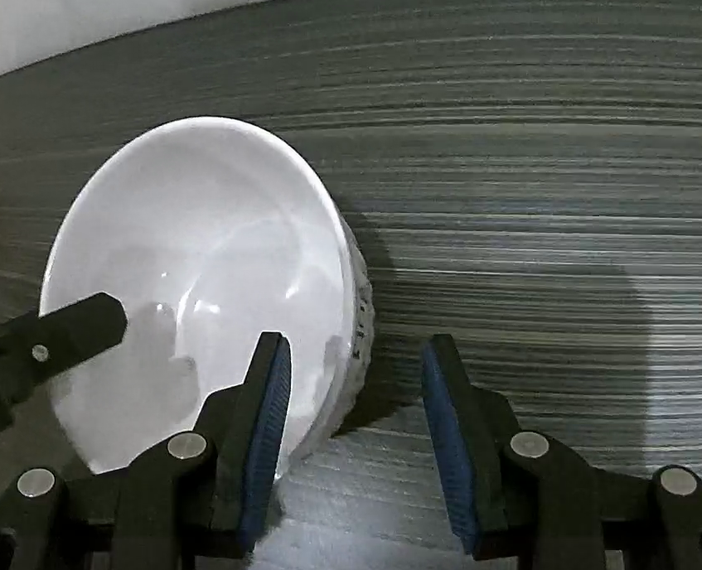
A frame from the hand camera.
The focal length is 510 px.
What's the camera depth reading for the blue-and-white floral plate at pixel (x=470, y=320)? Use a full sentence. I'd need a view that shows the blue-and-white floral plate, and this one doesn't.
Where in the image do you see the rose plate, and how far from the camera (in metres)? I don't see the rose plate anywhere in the frame.
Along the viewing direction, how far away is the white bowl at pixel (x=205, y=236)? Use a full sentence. The camera depth at the white bowl at pixel (x=205, y=236) is 0.183 m.
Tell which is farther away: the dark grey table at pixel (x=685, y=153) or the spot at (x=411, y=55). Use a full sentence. Of the dark grey table at pixel (x=685, y=153) and the spot at (x=411, y=55), the one with the larger depth is the spot at (x=411, y=55).
